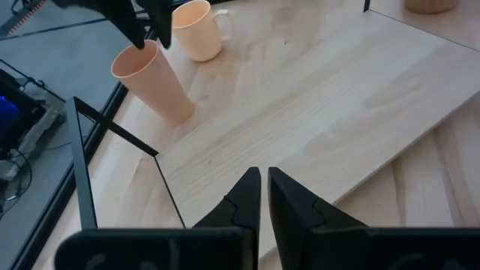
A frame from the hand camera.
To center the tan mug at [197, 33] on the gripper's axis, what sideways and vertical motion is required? It's 3.7 inches left and 3.3 inches up in the gripper's frame.
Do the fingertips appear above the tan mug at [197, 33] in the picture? No.
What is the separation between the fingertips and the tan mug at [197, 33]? I'd put it at 15.9 inches.
